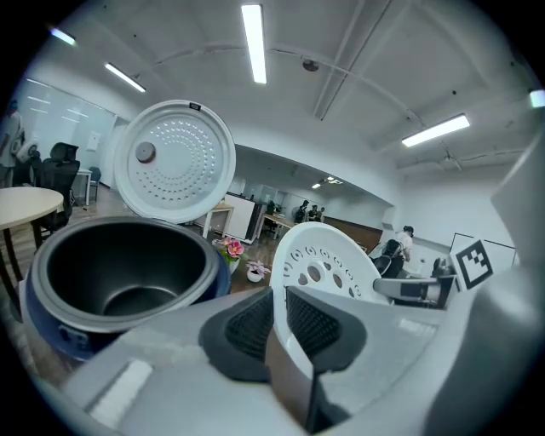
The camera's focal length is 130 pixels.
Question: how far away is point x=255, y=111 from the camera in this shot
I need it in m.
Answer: ~2.448 meters

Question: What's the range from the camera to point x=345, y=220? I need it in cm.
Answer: ~518.7 centimeters

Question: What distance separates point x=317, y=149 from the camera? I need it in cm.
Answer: ~261.0 centimeters

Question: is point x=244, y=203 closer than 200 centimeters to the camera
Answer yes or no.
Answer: No

